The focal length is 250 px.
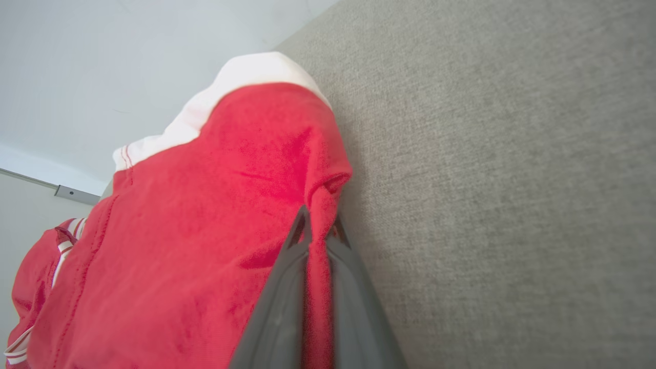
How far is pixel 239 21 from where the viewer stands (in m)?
0.40

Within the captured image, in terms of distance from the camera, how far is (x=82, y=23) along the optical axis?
38.8cm

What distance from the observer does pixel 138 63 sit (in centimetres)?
46.1

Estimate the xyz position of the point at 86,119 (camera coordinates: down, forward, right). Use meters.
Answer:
(-0.207, 0.592, -0.598)

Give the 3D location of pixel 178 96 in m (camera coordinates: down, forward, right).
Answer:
(-0.234, 0.535, -0.327)

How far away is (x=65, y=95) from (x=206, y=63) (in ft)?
1.18

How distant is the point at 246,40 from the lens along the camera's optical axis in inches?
16.72

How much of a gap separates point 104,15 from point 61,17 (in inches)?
3.07

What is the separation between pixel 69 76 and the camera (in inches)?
18.86

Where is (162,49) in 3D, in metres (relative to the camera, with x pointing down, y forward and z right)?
(-0.278, 0.439, -0.300)

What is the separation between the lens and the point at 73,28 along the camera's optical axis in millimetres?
394

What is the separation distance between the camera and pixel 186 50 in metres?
0.44

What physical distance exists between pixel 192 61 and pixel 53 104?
0.40m

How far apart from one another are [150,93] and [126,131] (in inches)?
7.34

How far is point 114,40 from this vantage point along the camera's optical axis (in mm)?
418

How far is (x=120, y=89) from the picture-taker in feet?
1.69
